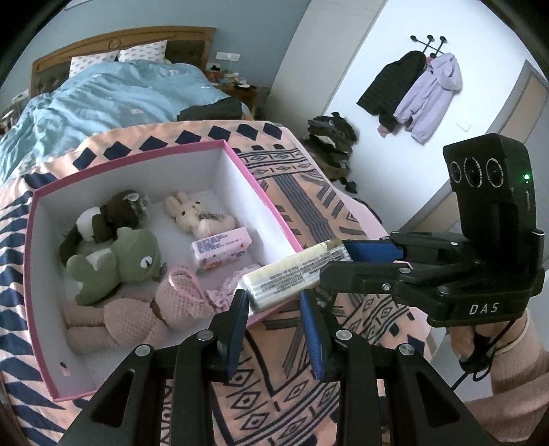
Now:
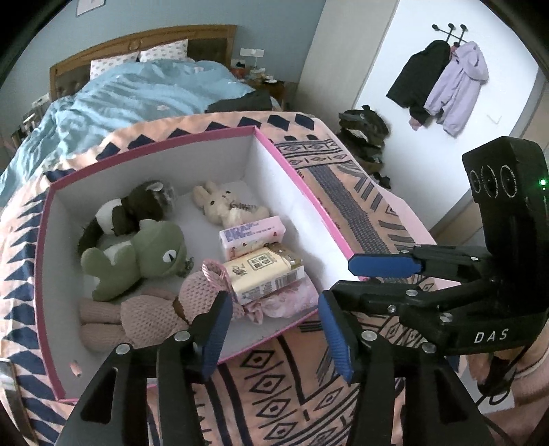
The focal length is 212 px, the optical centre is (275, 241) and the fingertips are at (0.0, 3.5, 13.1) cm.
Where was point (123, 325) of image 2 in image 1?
[107, 326]
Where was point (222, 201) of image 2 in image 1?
[192, 211]
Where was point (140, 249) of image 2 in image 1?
[119, 256]
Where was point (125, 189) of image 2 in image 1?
[103, 198]
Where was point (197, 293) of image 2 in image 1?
[172, 294]
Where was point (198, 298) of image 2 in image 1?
[173, 299]
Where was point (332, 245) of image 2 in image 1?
[291, 252]
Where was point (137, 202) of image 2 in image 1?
[116, 211]
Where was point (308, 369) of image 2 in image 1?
[275, 363]
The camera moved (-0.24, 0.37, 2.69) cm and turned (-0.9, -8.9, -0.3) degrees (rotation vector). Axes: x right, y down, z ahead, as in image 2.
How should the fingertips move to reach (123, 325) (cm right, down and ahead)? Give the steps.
Match in image 1: (107, 326)
Lens distortion: too large to triangulate
Estimated depth ≈ 14.8 cm
Right of the camera ≈ -14.2 cm
Down from the camera ≈ 7.8 cm
From the fingertips = (right, down, depth) − fingertips = (-14.2, 7.8, 14.8) − (0.0, 3.5, 13.1) = (-14.2, 4.3, 1.7) cm
Between the fingers? no
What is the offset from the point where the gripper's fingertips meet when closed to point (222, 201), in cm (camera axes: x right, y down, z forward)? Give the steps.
Match in image 1: (192, 211)
Lens distortion: small
With the camera's turn undone = (192, 211) rotated by (0.9, 8.9, 0.3) degrees = (228, 209)
Parallax in y = 209 − 201 = 8 px, too small to triangulate
Estimated depth ≈ 26.3 cm
Right of the camera ≈ -6.9 cm
Down from the camera ≈ -5.2 cm
From the fingertips = (right, down, depth) − fingertips = (-6.9, -5.2, 26.3) − (0.0, 3.5, 13.1) = (-6.9, -8.7, 13.2) cm
Between the fingers? no
